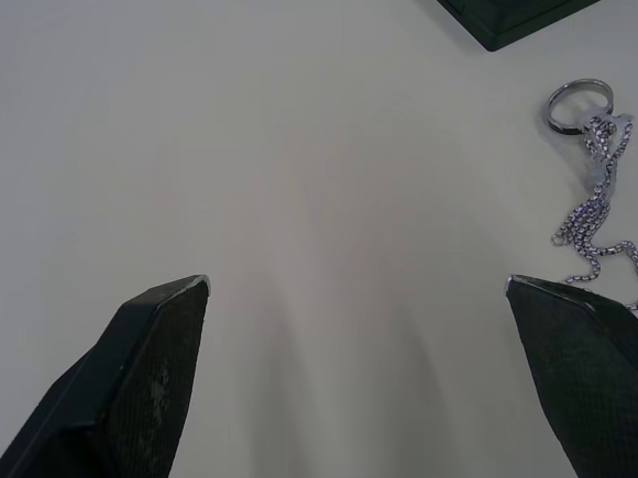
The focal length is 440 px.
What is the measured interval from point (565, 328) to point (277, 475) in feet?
0.317

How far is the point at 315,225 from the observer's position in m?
0.168

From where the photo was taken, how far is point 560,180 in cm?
16.1

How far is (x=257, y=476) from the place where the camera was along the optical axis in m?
0.131

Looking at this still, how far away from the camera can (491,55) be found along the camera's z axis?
7.82 inches

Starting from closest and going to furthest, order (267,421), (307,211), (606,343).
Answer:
(606,343) → (267,421) → (307,211)

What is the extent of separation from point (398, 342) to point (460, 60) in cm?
13.5

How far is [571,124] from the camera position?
170 millimetres

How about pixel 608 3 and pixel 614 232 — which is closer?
pixel 614 232

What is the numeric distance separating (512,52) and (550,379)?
0.549ft

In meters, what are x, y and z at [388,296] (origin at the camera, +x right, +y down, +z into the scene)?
(0.024, 0.020, 0.150)

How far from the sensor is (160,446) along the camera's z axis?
0.226ft

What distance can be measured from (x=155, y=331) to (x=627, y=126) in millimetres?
177

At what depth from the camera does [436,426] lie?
12.8 cm

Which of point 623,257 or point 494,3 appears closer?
point 623,257

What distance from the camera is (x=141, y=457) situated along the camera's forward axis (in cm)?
6.3

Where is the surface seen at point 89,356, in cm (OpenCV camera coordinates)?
(-3.4, 1.7, 6.3)

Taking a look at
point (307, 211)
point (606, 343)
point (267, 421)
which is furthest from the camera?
point (307, 211)

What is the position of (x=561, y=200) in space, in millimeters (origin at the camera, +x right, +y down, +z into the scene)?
(89, -14, 157)

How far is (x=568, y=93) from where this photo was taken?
179 mm

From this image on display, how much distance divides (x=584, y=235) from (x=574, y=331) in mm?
89

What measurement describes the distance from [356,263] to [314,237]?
20mm
